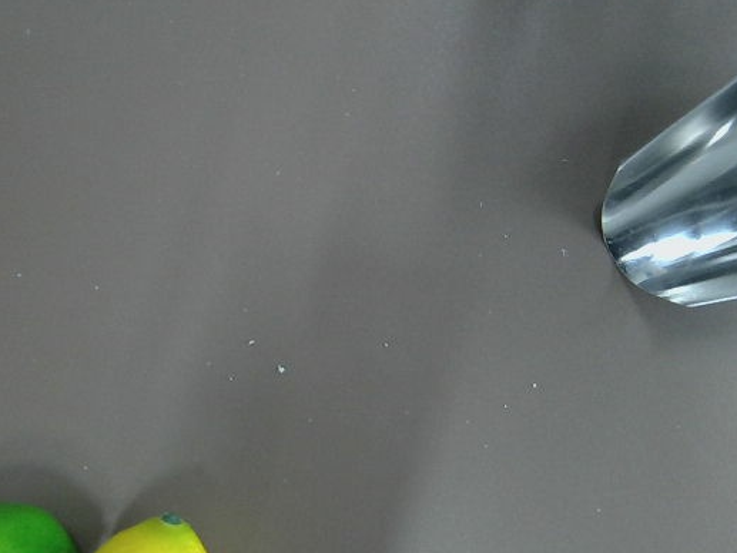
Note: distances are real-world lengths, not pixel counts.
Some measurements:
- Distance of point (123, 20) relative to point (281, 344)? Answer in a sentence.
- Point (281, 344) and point (123, 20) sit about 18.3 cm from each other.
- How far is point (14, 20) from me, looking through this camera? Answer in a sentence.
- The distance from the camera to point (14, 20) is 33.9 cm.
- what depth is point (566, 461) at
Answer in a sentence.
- The depth of point (566, 461) is 30.4 cm.
